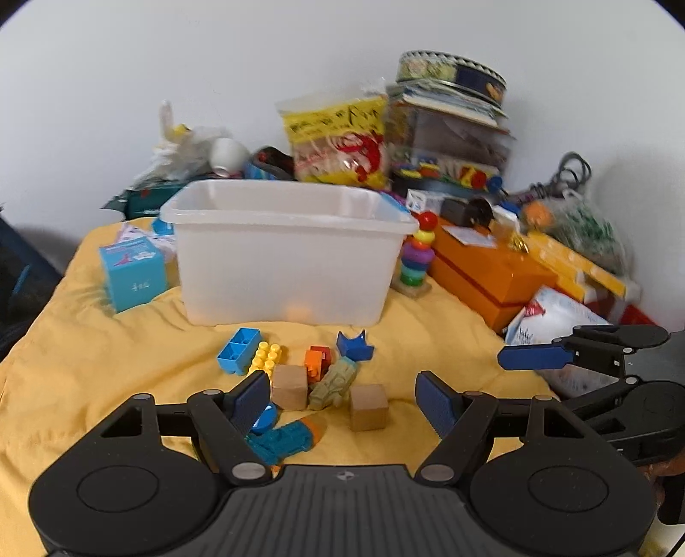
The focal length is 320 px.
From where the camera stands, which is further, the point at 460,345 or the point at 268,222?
the point at 460,345

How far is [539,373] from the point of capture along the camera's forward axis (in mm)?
346

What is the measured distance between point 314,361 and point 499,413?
0.722ft

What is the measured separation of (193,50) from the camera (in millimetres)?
552

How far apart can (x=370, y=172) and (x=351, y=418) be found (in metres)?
0.567

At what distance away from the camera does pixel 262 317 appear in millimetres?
365

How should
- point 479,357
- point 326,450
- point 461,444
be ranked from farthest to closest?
point 479,357 → point 326,450 → point 461,444

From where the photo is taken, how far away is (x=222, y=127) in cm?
64.5

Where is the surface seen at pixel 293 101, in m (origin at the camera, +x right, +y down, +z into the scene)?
(-0.124, -0.518, 0.703)

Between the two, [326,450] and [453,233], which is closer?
[326,450]

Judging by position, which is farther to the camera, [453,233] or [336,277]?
[453,233]

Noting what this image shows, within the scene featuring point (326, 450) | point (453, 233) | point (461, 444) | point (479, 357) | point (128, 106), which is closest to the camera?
point (461, 444)

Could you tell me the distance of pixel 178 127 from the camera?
558 mm

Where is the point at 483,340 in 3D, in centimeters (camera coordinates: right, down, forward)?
(18.9, 5.1, 39.4)

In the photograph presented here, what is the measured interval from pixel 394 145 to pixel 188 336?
62.0 cm

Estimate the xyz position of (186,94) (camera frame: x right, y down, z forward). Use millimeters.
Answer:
(-394, -528, 617)

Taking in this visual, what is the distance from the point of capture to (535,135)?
601 millimetres

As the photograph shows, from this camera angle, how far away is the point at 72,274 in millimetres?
369

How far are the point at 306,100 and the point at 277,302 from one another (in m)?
0.622

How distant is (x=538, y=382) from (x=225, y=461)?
0.379m

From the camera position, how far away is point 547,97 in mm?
534

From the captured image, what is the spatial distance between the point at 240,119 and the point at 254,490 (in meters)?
0.855

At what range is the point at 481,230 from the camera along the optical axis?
1.835ft
